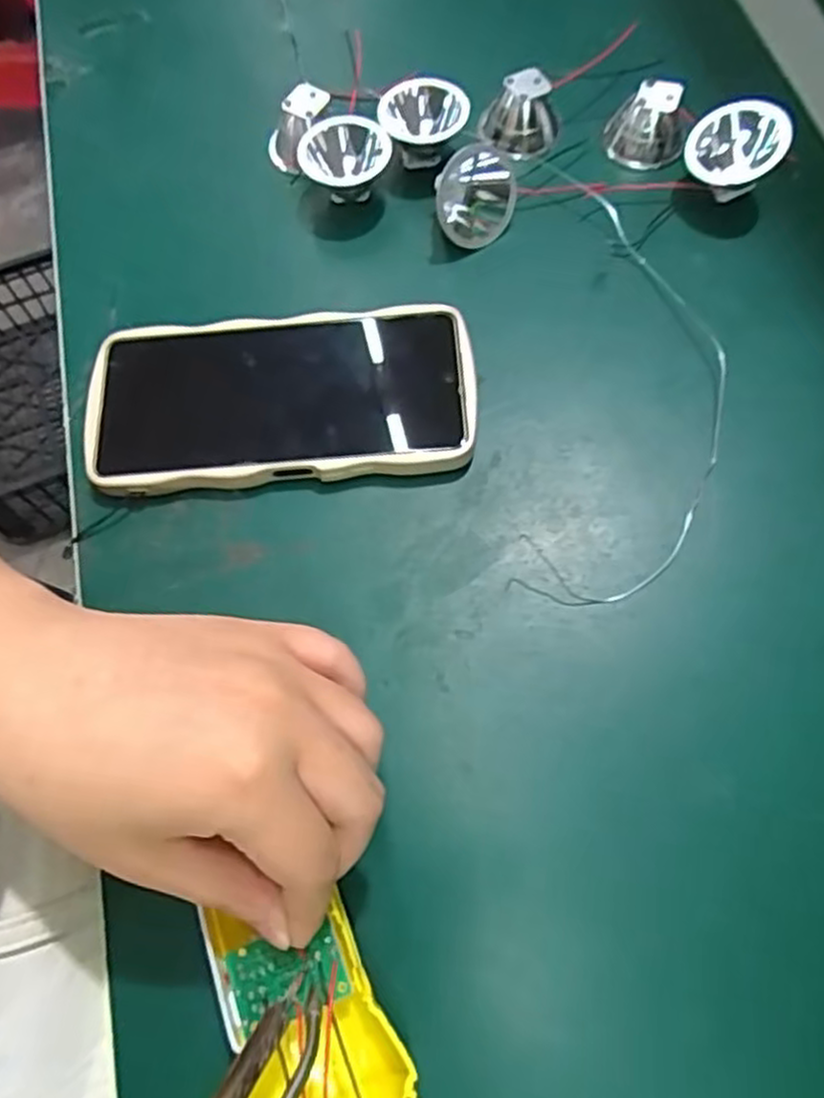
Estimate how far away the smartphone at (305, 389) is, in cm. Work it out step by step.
Edges: (86, 415), (478, 387)
True size across the line of sight ≈ 17.5 cm
Size in pixels = √((478 - 86)² + (415 - 387)²) = 393 px
Focal length ≈ 760 px
Depth = focal length · true size / size in pixels = 760 · 17.5 / 393 = 33.8 cm
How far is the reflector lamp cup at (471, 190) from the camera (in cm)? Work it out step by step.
Edges: (478, 142), (478, 250)
True size across the line of sight ≈ 5.3 cm
Size in pixels = 250 - 142 = 108 px
Depth = focal length · true size / size in pixels = 760 · 5.3 / 108 = 37.3 cm
